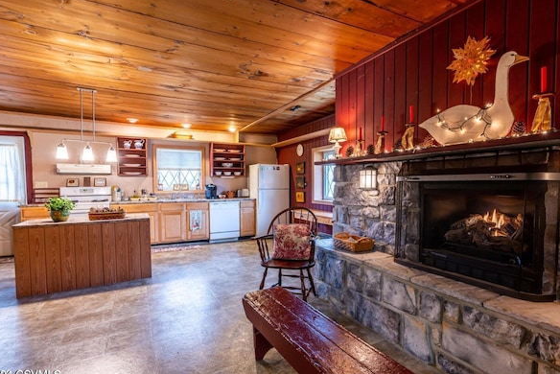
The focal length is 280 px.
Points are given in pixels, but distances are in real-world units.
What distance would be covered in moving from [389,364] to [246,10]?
2290mm

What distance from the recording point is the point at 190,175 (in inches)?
248

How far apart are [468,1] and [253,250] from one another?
4354 mm

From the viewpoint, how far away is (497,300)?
1554mm

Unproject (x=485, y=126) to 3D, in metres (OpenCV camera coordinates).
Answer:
(1.31, -0.39, 1.78)

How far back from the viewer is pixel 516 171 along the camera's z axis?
1612 millimetres

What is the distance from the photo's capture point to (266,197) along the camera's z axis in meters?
6.12

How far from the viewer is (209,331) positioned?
2.35 metres

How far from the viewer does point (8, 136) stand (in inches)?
192

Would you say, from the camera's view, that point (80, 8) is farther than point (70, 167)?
No

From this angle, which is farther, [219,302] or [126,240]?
[126,240]

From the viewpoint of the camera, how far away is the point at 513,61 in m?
1.65

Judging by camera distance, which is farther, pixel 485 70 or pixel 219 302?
pixel 219 302

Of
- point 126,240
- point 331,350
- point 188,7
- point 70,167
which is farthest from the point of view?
point 70,167

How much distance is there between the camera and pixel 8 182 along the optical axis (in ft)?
16.1

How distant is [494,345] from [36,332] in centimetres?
331

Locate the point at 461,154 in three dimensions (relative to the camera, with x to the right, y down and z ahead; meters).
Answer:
(1.29, -0.23, 1.97)

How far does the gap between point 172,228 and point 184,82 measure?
3076mm

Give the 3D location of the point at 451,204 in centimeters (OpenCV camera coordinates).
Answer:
(131, 13, 212)

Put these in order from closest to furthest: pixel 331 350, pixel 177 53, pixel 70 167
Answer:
pixel 331 350, pixel 177 53, pixel 70 167

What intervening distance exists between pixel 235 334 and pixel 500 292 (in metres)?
1.88

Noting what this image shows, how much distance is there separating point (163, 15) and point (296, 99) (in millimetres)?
2248

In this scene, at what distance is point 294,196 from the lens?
244 inches
